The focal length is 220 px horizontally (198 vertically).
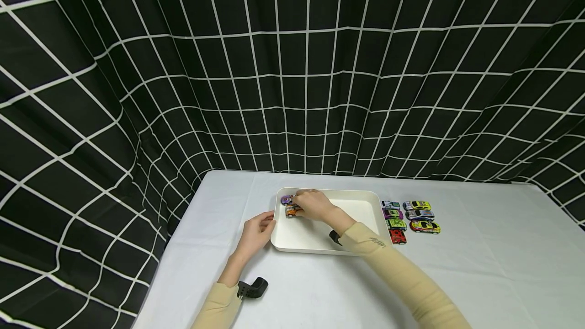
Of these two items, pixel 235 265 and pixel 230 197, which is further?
pixel 230 197

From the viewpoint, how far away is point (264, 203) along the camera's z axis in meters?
0.61

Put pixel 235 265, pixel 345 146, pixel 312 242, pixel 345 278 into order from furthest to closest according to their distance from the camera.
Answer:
pixel 345 146
pixel 312 242
pixel 345 278
pixel 235 265

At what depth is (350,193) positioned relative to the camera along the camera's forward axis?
0.61 metres

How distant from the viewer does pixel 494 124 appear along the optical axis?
1.706 ft

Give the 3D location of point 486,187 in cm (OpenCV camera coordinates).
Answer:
(58.7, 7.5, 64.2)

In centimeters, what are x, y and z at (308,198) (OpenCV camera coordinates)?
(4.7, 8.3, 48.3)

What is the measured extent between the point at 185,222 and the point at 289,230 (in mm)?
277

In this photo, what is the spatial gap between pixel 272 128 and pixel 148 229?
0.37 m

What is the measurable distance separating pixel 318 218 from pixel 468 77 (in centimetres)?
43.3

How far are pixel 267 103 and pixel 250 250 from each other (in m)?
0.36

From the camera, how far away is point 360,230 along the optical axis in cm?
40.1

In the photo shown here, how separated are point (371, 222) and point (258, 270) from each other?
30.5cm

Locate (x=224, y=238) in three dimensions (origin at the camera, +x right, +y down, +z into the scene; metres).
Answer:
(-0.155, 0.201, 0.531)

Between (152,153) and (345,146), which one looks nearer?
(152,153)

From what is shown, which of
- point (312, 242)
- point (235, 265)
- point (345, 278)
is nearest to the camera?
point (235, 265)

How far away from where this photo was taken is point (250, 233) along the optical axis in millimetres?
454

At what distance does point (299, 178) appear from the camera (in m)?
0.67

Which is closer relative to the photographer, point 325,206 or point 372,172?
point 325,206

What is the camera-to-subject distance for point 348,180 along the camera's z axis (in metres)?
0.66

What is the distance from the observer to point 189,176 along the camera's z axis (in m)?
0.67

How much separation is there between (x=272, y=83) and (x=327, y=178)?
1.151 feet

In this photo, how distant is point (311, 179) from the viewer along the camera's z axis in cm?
67.4
